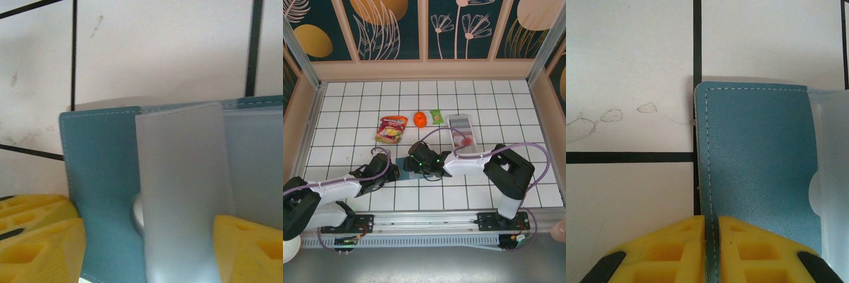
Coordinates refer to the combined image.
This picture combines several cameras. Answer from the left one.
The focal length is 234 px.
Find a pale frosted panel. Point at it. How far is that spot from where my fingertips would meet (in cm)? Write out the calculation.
Where the fingertips would meet: at (147, 229), depth ~ 9.3 cm
Pale frosted panel: at (184, 189), depth ~ 9.4 cm
Ahead = object depth - fingertip depth = 9.4 - 9.3 = 0.1 cm
Right of the fingertips ~ 1.5 cm
Down from the fingertips ~ -1.6 cm
Distance = sqrt(ahead**2 + right**2 + down**2) = sqrt(0.1**2 + 1.5**2 + (-1.6)**2) = 2.2 cm
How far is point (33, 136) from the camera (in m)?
0.165
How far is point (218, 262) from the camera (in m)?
0.087
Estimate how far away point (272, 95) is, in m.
0.089
